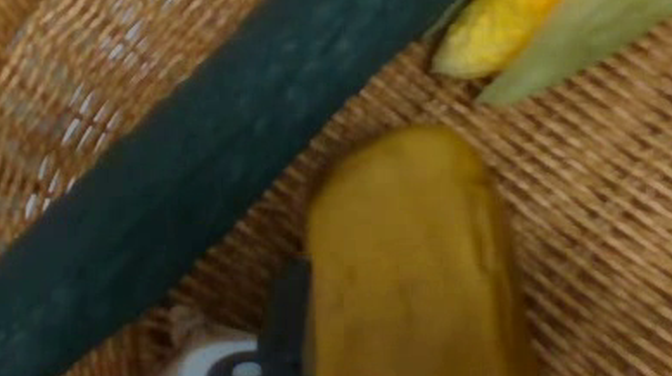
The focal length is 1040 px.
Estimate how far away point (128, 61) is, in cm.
31.7
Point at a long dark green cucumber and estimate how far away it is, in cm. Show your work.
Position in the image: (177, 181)
Endpoints: (185, 81), (276, 175)
Apparent size = √((276 − 185)² + (175 − 81)²) = 131 px
Physical size ≈ 3.4 cm
Distance from the camera = focal length × physical size / apparent size = 1040 × 3.4 / 131 = 27.0 cm
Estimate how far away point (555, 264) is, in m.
0.292
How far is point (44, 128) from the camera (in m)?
0.303
